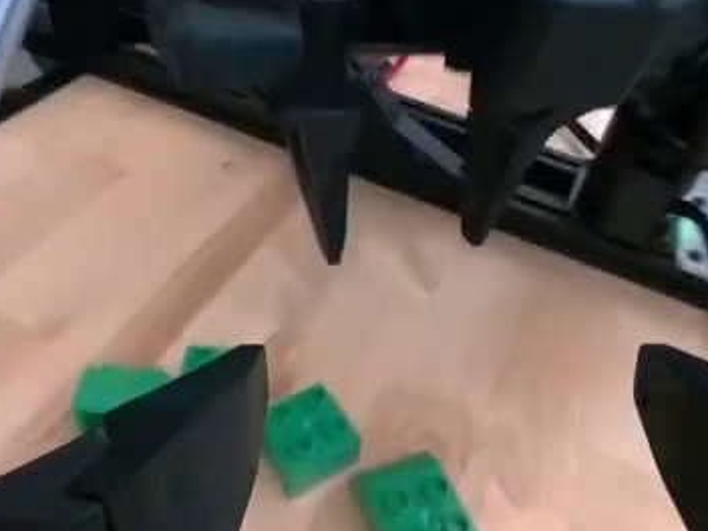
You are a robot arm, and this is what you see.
How far off is the small green studded block located at <113, 385> from the fingertips in each gripper direction in mm? No need to be exact. Say it as you would aloud. Left one hundred nineteen millimetres / down seventy-six millimetres / forward one hundred eighteen millimetres
